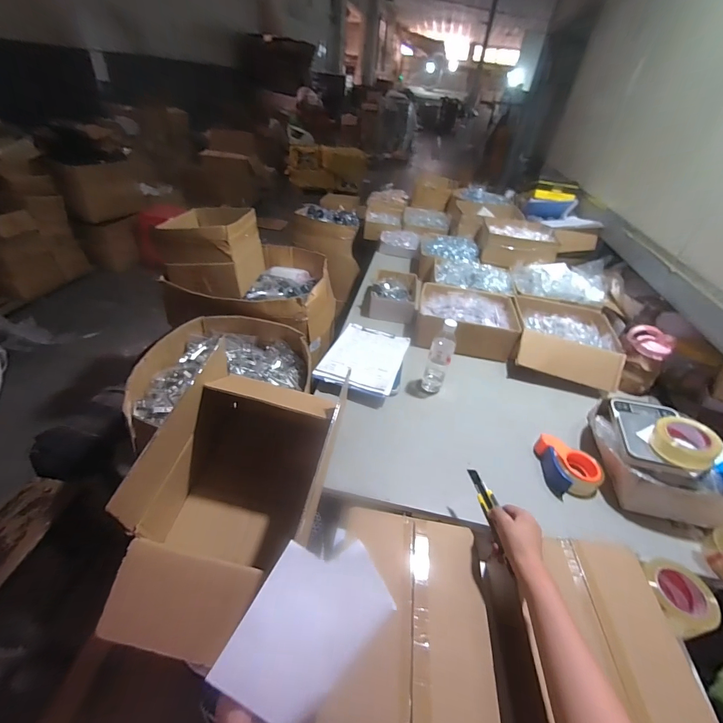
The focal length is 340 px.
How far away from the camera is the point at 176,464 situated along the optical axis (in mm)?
573

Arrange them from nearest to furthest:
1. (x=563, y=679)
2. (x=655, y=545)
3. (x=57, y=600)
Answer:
(x=563, y=679), (x=655, y=545), (x=57, y=600)

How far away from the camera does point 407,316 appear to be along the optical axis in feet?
4.084

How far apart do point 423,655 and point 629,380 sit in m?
1.035

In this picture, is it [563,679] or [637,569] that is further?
[637,569]

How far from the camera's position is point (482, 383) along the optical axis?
108.2 cm

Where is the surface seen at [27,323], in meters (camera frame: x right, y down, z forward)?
(-1.991, -0.228, 2.050)

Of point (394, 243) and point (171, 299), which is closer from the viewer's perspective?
point (171, 299)

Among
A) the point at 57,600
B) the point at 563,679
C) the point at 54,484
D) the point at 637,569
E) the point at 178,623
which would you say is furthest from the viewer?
the point at 57,600

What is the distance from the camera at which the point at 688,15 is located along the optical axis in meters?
1.261

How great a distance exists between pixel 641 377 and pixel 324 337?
41.24 inches

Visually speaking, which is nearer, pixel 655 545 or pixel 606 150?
pixel 655 545

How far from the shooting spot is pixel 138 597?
0.483 metres

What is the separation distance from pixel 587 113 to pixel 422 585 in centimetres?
242.2

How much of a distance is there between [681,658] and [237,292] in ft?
4.393

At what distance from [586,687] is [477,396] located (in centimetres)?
70.1

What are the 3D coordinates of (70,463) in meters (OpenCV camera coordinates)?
(-0.855, 0.300, 1.011)

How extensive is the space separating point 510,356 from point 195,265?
1.085 metres

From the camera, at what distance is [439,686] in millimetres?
488

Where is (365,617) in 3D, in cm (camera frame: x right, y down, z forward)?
(0.4, 26.2, 35.2)

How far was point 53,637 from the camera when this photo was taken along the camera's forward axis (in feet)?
3.640

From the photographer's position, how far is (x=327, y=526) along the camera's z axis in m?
0.689

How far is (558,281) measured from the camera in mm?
1320
